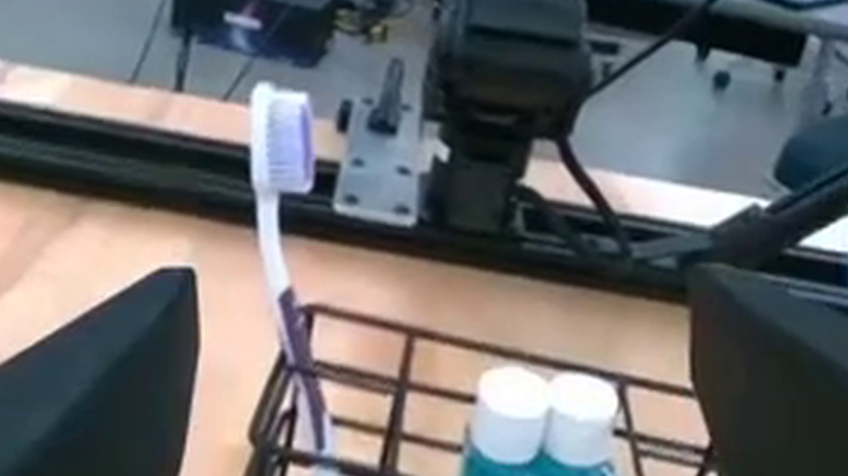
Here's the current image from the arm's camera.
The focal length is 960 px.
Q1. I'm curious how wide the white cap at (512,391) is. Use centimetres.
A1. 2.2 cm

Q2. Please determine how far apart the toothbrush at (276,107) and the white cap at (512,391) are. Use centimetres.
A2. 12.0 cm

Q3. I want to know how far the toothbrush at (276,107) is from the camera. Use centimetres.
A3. 25.7 cm

